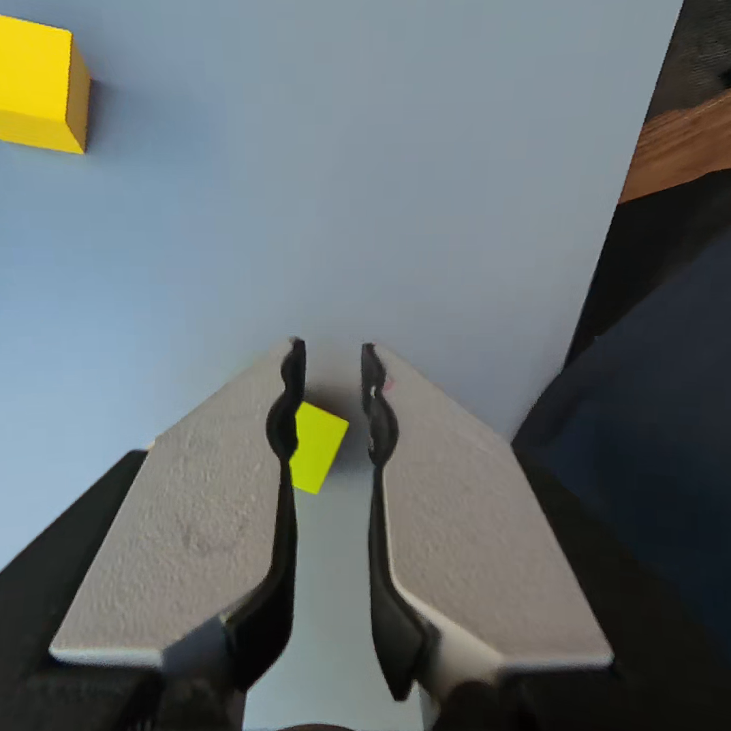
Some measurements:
Compute the depth of the spot at x=393, y=258 in camera coordinates. Use a full sentence.
From where the picture was taken, the spot at x=393, y=258 is about 20.7 centimetres away.
Less than 36 centimetres between the lens and the spot at x=461, y=157?
yes
Compute the depth of the spot at x=362, y=148 in camera coordinates. Use a full sentence.
Relative to the camera, the spot at x=362, y=148 sits at a depth of 20.3 centimetres.
Which is farther away in this picture, the spot at x=628, y=118 or the spot at x=729, y=383? Use a full sentence.
Between the spot at x=628, y=118 and the spot at x=729, y=383, the greater distance from the camera belongs to the spot at x=628, y=118.
I'd like the distance from the camera to the spot at x=689, y=575. Use a full sentence.
The spot at x=689, y=575 is at a depth of 15.0 centimetres.
Tell me if the spot at x=500, y=52 is beyond 10 centimetres from the camera.
yes
